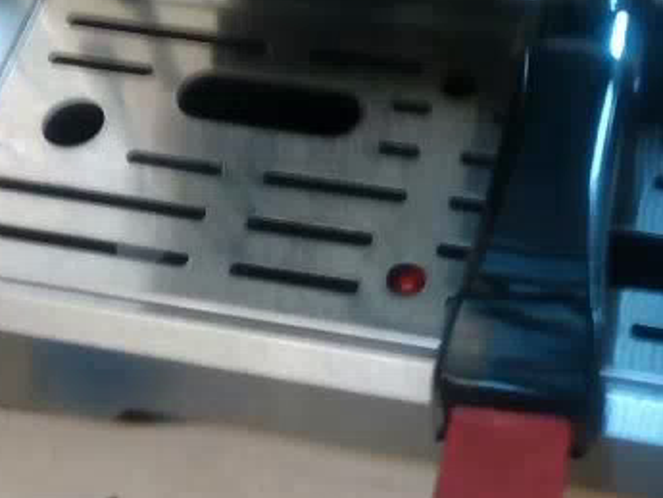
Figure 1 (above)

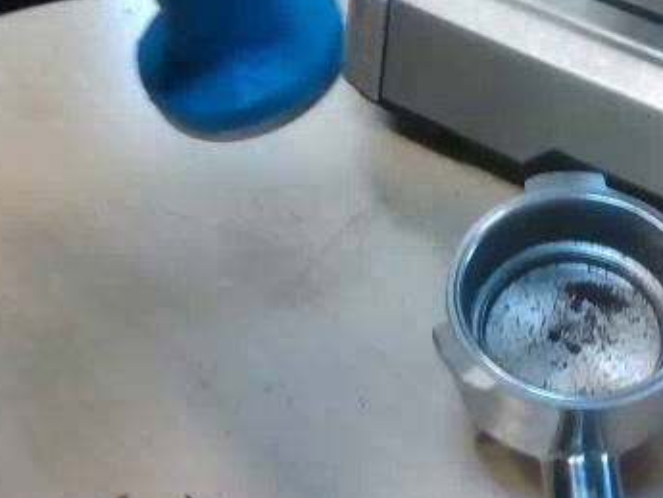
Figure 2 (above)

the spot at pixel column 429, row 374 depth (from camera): 32.9 centimeters
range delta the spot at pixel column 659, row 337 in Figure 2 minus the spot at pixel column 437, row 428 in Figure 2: -4.4 centimeters
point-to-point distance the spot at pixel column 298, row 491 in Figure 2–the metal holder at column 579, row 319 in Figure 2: 8.7 centimeters
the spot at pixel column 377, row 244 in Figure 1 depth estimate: 32.4 centimeters
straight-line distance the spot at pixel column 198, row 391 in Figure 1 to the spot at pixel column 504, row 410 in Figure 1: 15.8 centimeters
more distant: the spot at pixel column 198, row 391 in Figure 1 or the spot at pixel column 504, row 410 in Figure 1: the spot at pixel column 198, row 391 in Figure 1
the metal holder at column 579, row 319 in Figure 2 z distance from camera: 28.0 centimeters
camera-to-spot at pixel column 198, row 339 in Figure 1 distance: 31.9 centimeters
